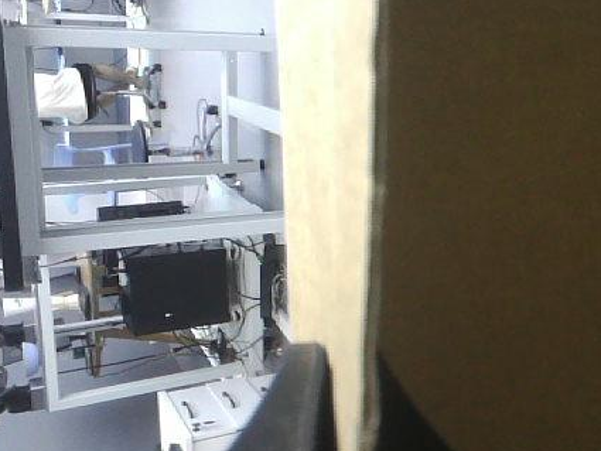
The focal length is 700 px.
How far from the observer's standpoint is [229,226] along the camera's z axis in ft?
9.522

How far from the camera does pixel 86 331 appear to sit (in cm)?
407.4

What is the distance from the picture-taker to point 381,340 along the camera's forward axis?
0.099m

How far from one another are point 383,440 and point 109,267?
13.971ft

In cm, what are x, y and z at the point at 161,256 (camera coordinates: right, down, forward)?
(-69.3, 15.5, 354.2)

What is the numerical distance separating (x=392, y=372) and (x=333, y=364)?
10 mm

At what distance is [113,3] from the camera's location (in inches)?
227.51

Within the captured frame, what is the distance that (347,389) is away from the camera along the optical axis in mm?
98

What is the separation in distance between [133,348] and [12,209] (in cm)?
240.7

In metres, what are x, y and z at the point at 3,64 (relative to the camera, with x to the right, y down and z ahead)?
(-0.801, -0.438, 1.930)

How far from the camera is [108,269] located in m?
4.186

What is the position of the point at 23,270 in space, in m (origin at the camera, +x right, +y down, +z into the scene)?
(-0.838, 0.136, 2.174)

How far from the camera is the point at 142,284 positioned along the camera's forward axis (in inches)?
139.84

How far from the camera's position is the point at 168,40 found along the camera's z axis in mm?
2303

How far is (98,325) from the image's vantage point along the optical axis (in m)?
4.063
